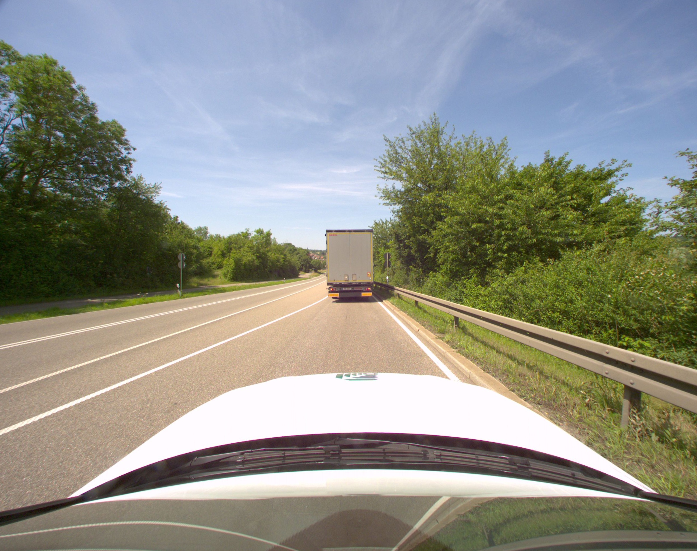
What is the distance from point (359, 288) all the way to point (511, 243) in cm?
759

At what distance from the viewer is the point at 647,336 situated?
4251 mm

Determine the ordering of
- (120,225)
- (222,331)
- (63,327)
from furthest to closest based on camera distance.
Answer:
(120,225) > (63,327) > (222,331)

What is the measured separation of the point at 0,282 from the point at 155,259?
1933 cm

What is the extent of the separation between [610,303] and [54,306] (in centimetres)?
2449

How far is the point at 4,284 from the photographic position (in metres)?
15.4

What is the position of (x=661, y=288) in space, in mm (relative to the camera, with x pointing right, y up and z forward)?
(5885, -278, 4973)

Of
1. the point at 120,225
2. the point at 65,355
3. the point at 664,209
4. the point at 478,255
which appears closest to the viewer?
the point at 664,209

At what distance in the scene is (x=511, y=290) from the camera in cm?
776

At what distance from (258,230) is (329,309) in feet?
221

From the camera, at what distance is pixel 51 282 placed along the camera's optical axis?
58.8 feet

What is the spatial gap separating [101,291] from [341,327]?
2427 cm

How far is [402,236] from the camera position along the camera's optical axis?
21662 millimetres

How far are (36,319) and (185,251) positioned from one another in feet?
79.4

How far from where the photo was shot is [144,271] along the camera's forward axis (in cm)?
2640

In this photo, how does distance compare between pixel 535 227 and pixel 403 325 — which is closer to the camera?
pixel 403 325

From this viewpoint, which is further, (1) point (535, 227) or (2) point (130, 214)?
(2) point (130, 214)

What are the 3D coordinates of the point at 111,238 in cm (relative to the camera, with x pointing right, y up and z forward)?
(-2039, 292, 2199)

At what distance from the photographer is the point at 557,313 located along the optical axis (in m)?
6.53

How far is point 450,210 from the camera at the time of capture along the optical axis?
10783 mm

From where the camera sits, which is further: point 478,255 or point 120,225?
point 120,225

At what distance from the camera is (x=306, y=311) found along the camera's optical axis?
11.0m

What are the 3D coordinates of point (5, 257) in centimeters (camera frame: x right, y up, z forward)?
(-2115, 98, 1585)
